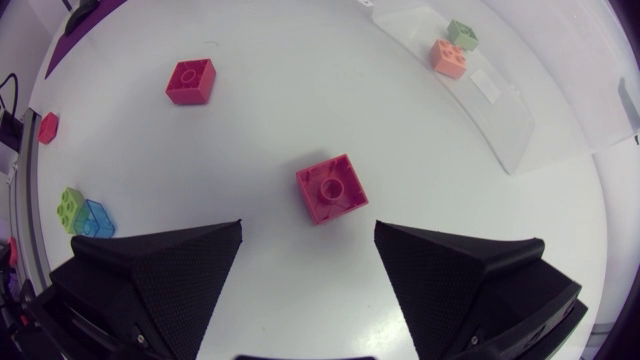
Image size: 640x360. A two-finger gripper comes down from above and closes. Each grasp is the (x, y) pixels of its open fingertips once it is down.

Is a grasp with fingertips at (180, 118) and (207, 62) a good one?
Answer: Yes

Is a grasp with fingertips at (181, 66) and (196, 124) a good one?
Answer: Yes

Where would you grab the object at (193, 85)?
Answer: [[176, 128], [192, 58]]

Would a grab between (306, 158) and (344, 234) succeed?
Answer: Yes

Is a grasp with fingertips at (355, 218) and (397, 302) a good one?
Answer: No

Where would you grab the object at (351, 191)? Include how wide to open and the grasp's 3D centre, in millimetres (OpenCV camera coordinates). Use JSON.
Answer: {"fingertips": [[287, 210], [366, 178]], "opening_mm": 55, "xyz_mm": [11, 16, 141]}

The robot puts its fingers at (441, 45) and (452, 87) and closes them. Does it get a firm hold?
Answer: Yes

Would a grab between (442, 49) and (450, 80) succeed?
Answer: Yes

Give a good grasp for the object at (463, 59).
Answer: [[426, 37], [443, 86]]

